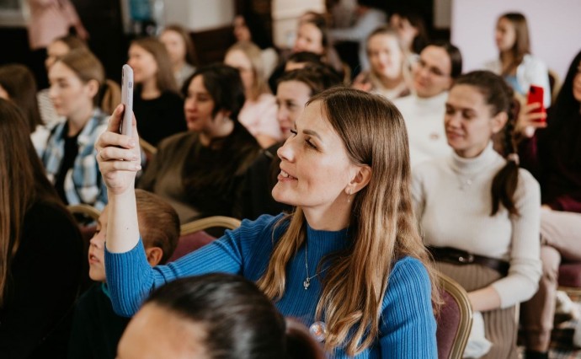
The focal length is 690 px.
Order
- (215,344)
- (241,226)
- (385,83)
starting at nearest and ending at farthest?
(215,344)
(241,226)
(385,83)

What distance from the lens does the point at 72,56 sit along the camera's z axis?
323 centimetres

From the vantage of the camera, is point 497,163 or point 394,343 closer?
point 394,343

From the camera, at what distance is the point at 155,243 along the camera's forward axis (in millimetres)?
1705

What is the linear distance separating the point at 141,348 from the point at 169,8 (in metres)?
6.84

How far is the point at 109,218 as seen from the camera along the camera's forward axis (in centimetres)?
128

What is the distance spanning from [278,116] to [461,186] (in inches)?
33.8

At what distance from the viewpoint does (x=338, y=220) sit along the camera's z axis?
141 cm

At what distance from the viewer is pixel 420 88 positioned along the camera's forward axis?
3.45 meters

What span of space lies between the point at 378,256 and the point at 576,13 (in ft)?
14.1

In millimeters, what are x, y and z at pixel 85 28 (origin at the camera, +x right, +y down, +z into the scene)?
(-2236, -1648, 7492)

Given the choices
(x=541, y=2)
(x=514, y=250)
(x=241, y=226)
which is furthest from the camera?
(x=541, y=2)

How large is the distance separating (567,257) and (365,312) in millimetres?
1521

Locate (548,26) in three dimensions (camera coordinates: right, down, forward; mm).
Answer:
(1899, -1124, 5055)

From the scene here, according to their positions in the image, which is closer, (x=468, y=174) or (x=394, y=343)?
(x=394, y=343)

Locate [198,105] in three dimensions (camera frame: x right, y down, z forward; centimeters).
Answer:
(-39, -31, 290)

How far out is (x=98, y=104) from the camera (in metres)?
3.40

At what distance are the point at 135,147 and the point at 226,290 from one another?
0.44m

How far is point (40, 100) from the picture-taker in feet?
15.1

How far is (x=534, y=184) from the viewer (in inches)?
84.6

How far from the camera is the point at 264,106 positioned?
4125 mm

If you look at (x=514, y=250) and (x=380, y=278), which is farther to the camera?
(x=514, y=250)

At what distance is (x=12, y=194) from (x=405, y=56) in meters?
2.94
